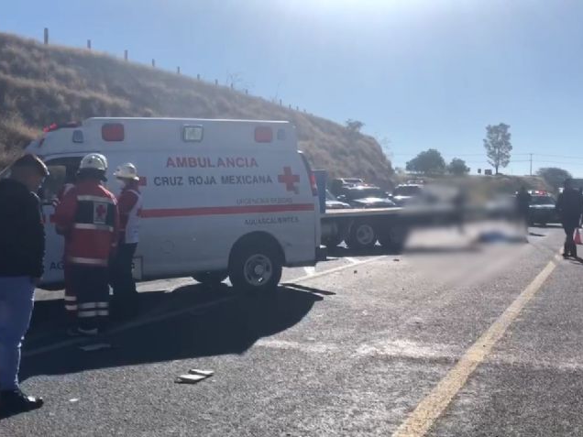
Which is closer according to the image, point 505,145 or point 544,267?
point 505,145

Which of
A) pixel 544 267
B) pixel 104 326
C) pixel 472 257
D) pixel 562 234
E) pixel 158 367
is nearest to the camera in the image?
pixel 472 257

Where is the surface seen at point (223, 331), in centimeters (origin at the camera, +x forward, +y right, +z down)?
(988, -76, 126)

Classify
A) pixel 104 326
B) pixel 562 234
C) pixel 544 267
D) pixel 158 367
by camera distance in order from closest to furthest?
pixel 158 367
pixel 104 326
pixel 544 267
pixel 562 234

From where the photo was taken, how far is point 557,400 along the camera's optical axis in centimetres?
705

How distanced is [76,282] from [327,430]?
12.7 ft

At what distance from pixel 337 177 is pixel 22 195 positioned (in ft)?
76.5

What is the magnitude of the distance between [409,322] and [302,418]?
4242 mm

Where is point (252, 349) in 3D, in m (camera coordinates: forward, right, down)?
(8.88, -0.39, 1.31)

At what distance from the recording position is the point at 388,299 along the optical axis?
12.5 m

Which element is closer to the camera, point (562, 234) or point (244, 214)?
point (244, 214)

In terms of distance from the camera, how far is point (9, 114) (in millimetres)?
31737

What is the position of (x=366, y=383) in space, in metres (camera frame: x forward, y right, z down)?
(7.54, 0.63, 1.40)

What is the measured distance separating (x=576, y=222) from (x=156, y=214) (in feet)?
29.8

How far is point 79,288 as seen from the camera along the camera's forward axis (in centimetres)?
909

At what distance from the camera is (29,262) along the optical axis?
665 cm

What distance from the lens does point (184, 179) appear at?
12.0 meters

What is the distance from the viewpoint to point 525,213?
4009mm

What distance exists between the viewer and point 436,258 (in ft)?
13.1

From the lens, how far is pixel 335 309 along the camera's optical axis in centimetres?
1156

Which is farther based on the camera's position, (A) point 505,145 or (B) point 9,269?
(B) point 9,269

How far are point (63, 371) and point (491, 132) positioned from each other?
176 inches

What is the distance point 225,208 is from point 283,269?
467 centimetres
